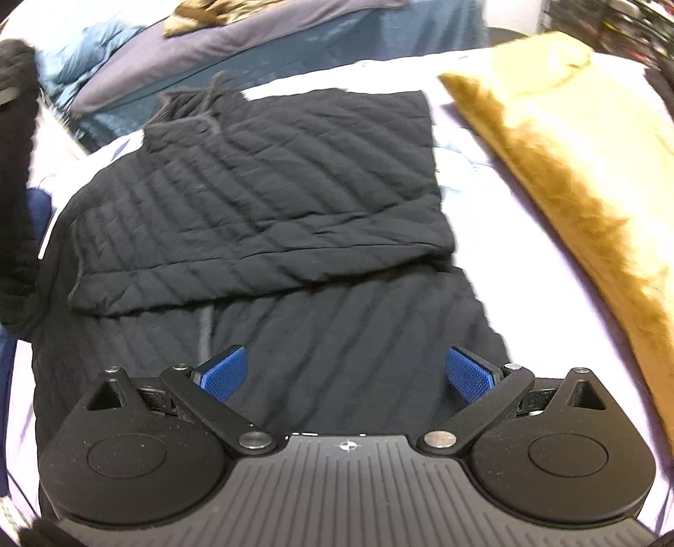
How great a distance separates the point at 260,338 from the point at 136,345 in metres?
0.12

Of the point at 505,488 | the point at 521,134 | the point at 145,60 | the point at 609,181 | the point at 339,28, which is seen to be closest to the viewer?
the point at 505,488

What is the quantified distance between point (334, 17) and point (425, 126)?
579 millimetres

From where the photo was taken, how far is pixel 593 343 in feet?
0.61

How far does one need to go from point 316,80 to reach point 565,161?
34.5 centimetres

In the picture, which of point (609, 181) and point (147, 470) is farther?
point (609, 181)

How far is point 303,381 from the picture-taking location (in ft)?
0.60

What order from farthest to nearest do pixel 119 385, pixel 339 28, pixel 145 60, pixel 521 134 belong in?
pixel 145 60
pixel 339 28
pixel 521 134
pixel 119 385

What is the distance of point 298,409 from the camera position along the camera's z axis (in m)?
0.18

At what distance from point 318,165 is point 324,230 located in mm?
61

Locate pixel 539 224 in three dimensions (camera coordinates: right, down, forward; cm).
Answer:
(17.4, -4.1, 24.3)

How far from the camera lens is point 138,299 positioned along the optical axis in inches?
9.07

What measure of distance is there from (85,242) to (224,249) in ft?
0.58

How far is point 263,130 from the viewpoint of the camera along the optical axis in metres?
0.27

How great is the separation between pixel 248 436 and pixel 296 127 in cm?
26.5

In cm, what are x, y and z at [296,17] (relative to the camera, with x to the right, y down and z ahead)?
(-12.2, -62.8, 58.8)

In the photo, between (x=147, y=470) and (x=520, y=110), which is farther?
(x=520, y=110)

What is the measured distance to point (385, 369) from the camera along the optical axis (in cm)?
17.2

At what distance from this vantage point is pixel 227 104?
1.100ft

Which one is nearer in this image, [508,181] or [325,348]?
[325,348]

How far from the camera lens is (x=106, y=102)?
0.78 m

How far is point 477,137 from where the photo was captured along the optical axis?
30.2 cm

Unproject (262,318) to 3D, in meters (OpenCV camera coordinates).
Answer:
(-0.057, 0.032, 0.208)
